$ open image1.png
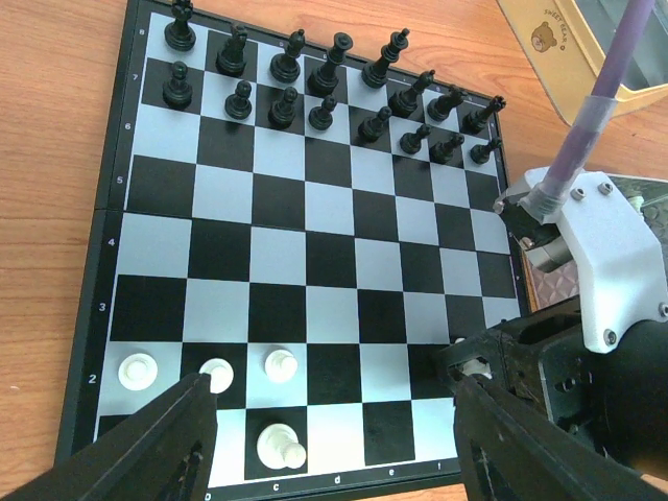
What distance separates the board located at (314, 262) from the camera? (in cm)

23.4 centimeters

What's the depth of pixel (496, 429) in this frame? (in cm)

7.7 centimeters

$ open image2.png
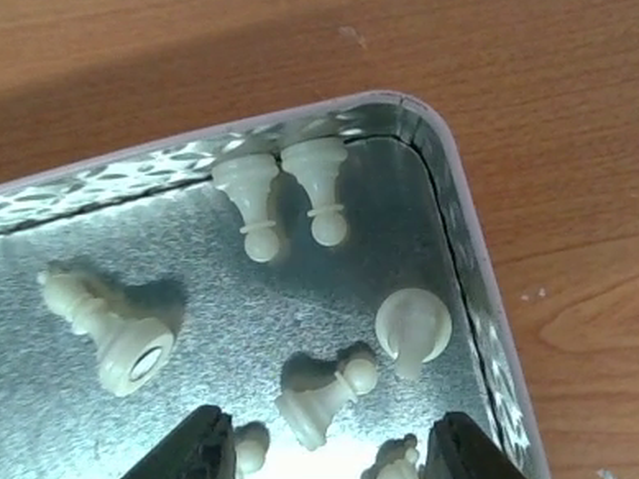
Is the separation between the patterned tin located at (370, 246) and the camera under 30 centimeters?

Yes

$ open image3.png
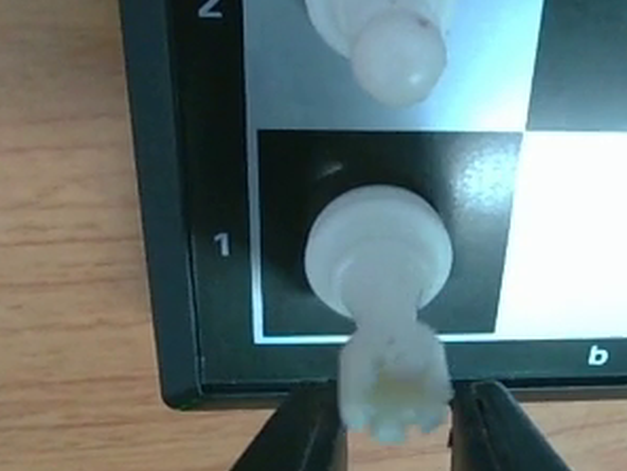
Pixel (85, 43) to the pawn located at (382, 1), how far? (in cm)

4.9 centimeters

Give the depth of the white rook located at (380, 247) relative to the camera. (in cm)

9.6 centimeters

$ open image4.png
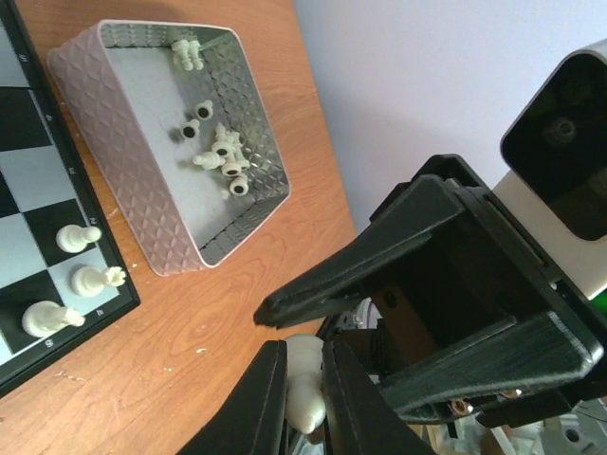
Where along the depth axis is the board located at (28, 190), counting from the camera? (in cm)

19.4 centimeters

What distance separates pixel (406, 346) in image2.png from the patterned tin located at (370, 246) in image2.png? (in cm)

2.6 centimeters

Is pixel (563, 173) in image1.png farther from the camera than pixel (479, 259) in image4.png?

Yes

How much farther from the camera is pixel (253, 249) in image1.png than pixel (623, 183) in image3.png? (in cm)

12.2 centimeters

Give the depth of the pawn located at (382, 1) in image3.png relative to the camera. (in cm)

7.3 centimeters

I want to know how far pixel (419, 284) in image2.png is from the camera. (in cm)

15.9 centimeters

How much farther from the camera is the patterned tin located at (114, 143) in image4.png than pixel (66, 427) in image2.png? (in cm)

7.1 centimeters

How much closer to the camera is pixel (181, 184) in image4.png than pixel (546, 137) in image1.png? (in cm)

6.5 centimeters

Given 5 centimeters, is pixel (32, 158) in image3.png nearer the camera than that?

No

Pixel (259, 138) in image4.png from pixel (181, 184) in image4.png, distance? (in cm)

10.1 centimeters

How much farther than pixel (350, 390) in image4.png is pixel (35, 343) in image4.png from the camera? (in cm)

11.8 centimeters

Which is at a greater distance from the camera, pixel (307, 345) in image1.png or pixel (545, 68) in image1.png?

Pixel (545, 68) in image1.png

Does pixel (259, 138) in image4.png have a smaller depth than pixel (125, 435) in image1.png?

No

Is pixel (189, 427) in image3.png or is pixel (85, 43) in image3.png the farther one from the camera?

Pixel (189, 427) in image3.png

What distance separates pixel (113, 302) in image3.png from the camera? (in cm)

13.2 centimeters

